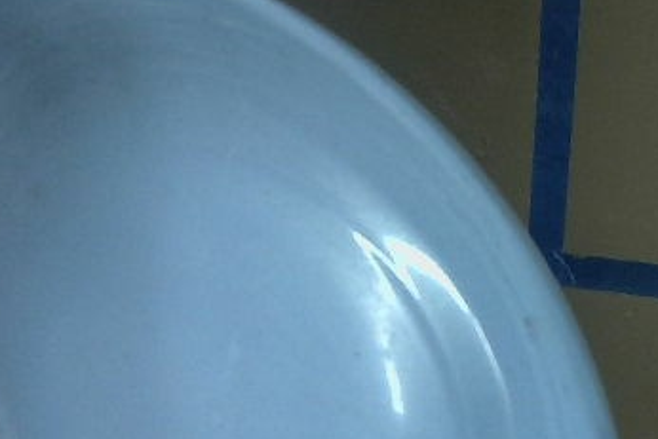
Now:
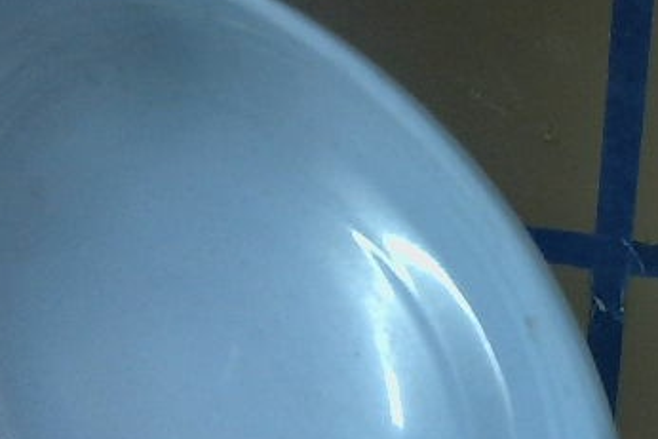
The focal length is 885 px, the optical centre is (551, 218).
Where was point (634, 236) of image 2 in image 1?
[564, 249]
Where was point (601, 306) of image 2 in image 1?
hidden
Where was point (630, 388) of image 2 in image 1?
hidden
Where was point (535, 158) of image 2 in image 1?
hidden
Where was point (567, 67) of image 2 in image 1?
[498, 86]
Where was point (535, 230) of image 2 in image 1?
hidden
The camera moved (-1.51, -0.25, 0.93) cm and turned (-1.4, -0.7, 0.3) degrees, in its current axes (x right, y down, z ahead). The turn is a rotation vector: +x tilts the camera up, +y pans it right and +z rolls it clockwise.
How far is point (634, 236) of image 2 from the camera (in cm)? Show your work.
Match in image 1: (564, 249)
Lens distortion: small
Corrected for the turn = (564, 249) rotated by (1.4, 0.7, -0.3) degrees = (575, 227)
Parallax in x = 575 - 634 = -59 px
Pixels from centre = 575 - 551 = 24 px
Depth = (focal length * move right - pixels from centre * move ahead) / parallax = (885 * (-1.51) - 24 * 0.93) / (-59) = (-1336.35 - 22.32) / (-59) = -1358.67 / (-59) = 23.0 cm
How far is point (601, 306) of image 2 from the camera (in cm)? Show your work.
Match in image 1: hidden, so can't triangulate
Depth: about 23.9 cm
